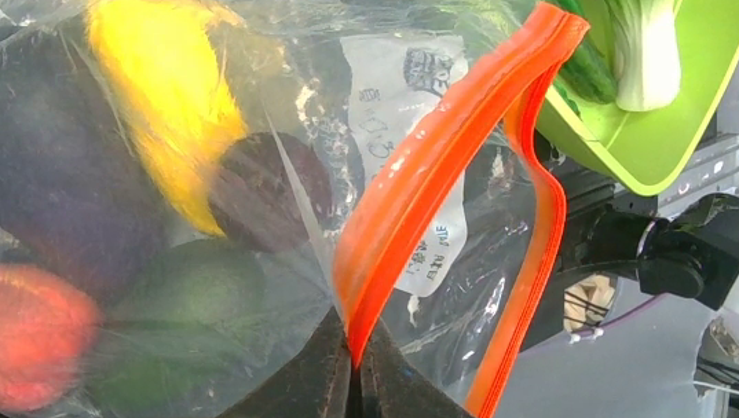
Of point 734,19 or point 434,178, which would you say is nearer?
point 434,178

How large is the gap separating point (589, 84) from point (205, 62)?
14.12 inches

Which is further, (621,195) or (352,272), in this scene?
(621,195)

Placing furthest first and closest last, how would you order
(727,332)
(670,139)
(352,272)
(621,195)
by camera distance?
1. (727,332)
2. (621,195)
3. (670,139)
4. (352,272)

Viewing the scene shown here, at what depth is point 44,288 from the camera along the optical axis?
27.2 centimetres

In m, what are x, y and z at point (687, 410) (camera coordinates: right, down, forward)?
(0.433, 0.274, 0.791)

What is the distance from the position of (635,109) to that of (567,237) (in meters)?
0.12

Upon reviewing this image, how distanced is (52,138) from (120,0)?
0.07 m

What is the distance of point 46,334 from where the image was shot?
0.27m

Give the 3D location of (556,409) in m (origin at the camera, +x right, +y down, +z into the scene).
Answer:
(0.195, 0.208, 0.607)

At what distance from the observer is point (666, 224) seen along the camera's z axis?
1.687 ft

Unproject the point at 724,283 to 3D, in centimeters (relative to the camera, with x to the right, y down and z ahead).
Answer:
(27.5, 5.8, 45.6)

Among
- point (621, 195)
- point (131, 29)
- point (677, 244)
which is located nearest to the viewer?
point (131, 29)

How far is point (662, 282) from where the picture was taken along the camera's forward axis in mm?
494

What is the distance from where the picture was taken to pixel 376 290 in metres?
0.11

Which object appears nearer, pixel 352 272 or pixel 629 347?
pixel 352 272

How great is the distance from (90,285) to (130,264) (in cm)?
2.4

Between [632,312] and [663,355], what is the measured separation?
0.12 meters

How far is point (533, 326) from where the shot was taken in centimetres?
55.2

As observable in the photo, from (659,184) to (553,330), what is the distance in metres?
0.17

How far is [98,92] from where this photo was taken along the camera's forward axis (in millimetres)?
253

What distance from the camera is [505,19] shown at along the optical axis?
150mm

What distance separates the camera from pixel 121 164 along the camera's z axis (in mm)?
258
